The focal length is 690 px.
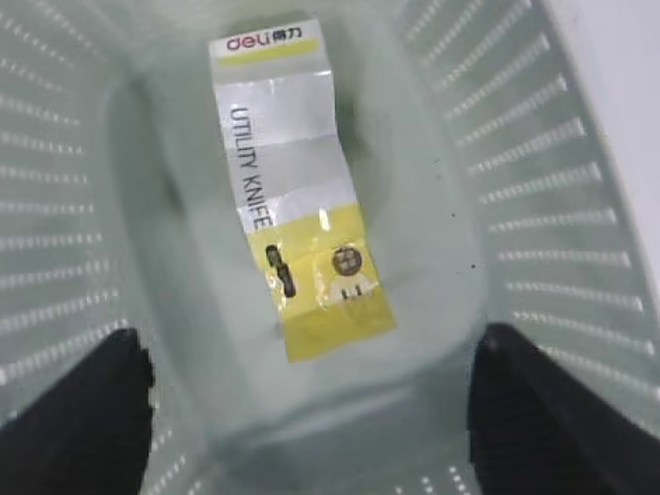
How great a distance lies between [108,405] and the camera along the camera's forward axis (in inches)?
3.81

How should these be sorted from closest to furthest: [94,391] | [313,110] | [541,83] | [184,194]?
[94,391], [541,83], [313,110], [184,194]

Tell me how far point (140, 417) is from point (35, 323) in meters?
0.097

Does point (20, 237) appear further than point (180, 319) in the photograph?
No

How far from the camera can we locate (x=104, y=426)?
0.315 feet

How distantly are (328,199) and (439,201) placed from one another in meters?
0.047

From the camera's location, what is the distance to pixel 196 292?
0.256 meters

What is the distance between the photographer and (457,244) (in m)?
0.256

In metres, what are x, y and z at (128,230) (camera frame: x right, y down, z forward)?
(-0.074, -0.006, 0.251)

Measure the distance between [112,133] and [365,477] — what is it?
157mm

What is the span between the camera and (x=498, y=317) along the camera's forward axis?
0.839 ft

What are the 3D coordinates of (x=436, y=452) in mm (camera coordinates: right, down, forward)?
(38, 74, 257)

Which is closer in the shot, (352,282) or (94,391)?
(94,391)

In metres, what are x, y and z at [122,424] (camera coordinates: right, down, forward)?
(-0.031, 0.026, 0.103)

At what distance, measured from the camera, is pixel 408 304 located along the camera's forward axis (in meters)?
0.258

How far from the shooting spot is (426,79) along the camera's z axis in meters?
0.244

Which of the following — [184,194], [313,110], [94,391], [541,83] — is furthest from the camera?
[184,194]

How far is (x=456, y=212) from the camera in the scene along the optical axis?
0.255m

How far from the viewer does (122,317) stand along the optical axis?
23.9 cm

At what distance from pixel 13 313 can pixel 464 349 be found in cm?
15.5

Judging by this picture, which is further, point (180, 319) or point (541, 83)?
point (180, 319)

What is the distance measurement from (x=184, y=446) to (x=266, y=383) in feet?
0.120

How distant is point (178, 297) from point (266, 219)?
5.1 cm
